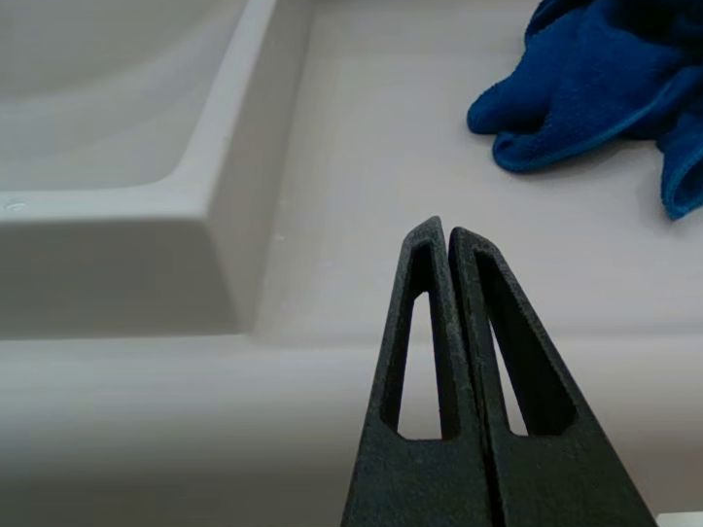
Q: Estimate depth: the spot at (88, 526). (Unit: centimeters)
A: I'd estimate 22.4 centimetres.
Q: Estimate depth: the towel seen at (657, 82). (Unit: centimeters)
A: I'd estimate 30.5 centimetres.
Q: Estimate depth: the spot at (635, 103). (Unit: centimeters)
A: I'd estimate 30.2 centimetres.
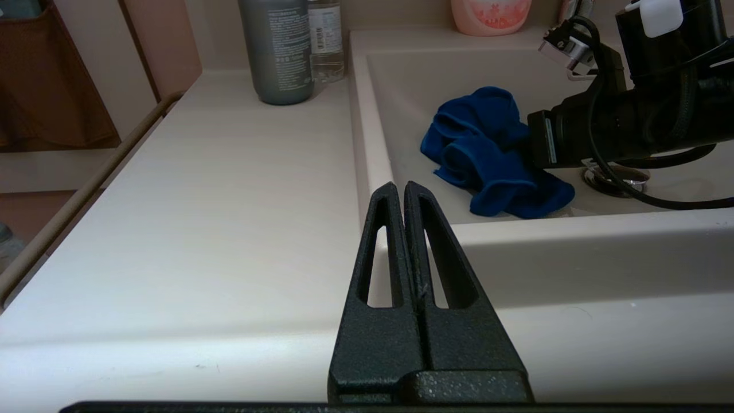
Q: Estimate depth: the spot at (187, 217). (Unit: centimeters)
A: I'd estimate 29.9 centimetres.
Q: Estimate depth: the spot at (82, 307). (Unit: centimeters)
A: I'd estimate 23.2 centimetres.
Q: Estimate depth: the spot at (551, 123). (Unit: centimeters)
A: I'd estimate 30.8 centimetres.
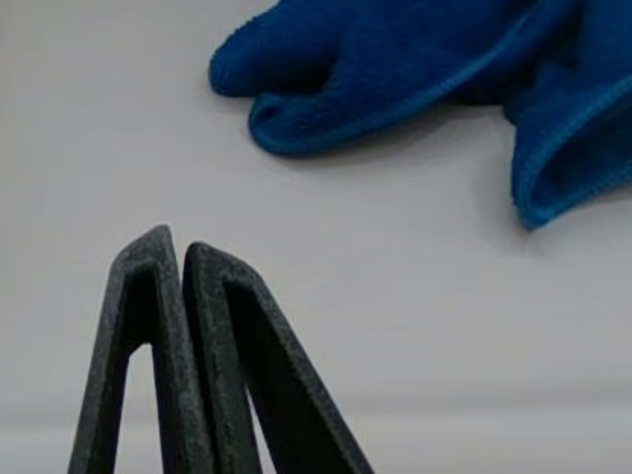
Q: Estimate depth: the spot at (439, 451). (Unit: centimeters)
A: I'd estimate 21.7 centimetres.
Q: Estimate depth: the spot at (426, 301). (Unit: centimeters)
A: I'd estimate 26.7 centimetres.
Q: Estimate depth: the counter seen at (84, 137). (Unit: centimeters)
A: I'd estimate 30.8 centimetres.
